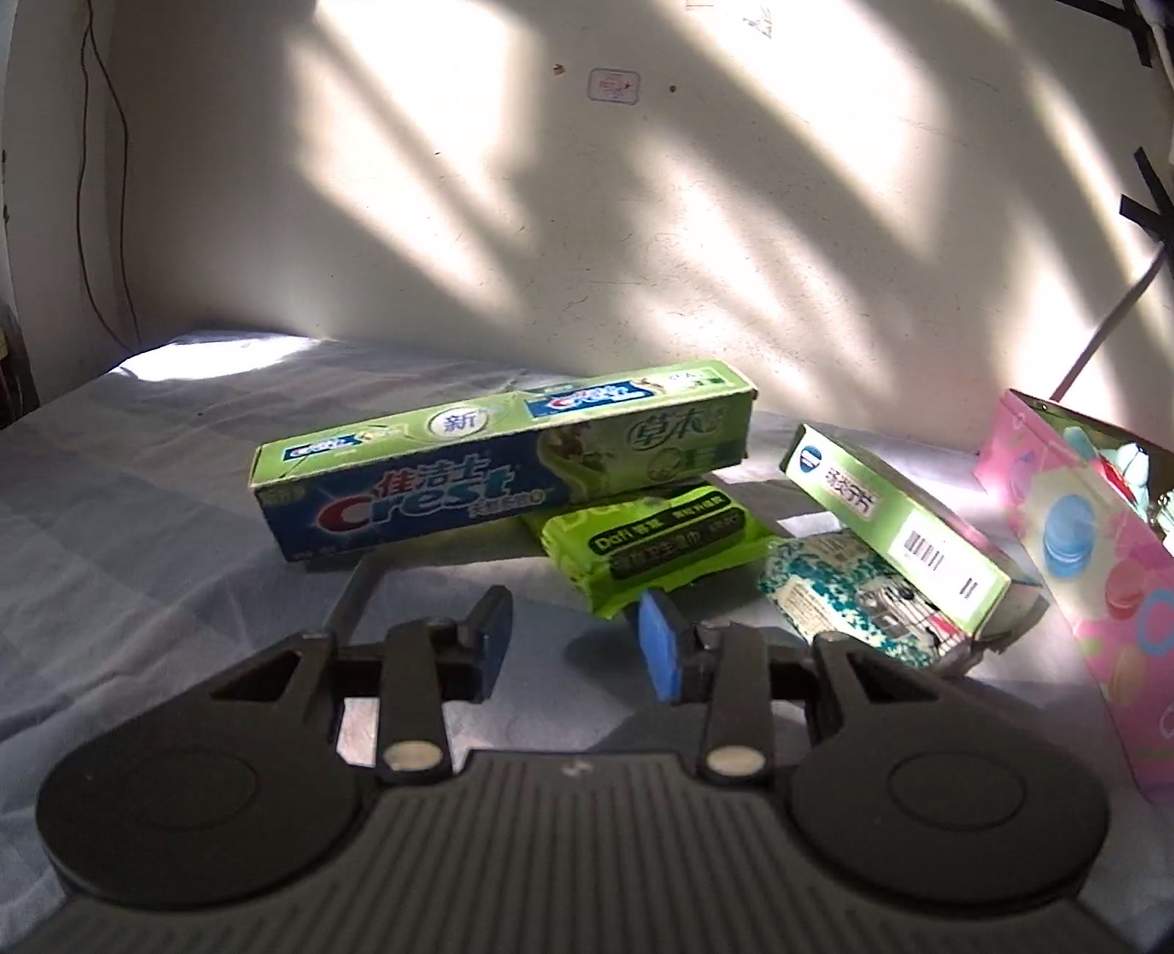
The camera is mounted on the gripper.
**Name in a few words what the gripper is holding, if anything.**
Nothing, it's empty

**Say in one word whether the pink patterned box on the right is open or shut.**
Open

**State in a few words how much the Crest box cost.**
Can't tell from the photo

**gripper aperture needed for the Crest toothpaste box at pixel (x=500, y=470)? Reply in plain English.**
Best guess: 4.9 centimetres.

